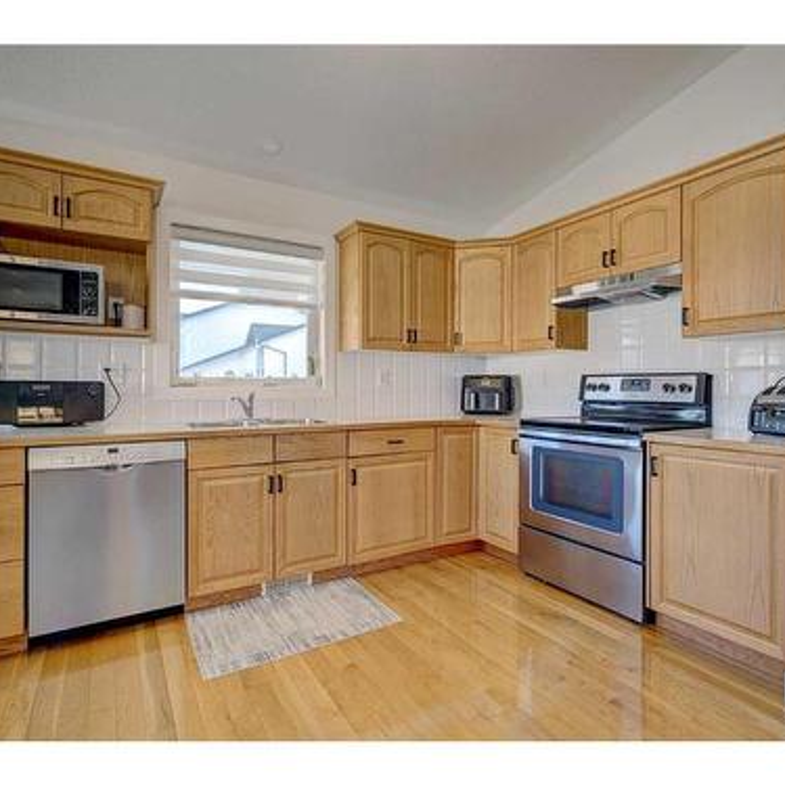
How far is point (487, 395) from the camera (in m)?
3.49
